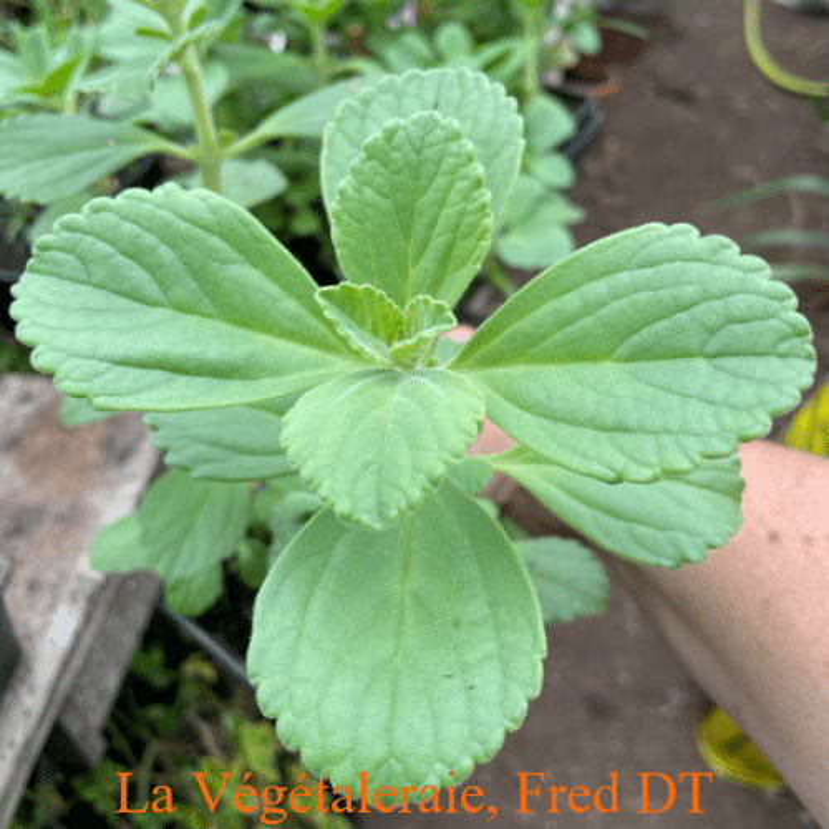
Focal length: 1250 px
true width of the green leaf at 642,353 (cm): 5
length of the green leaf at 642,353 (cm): 8
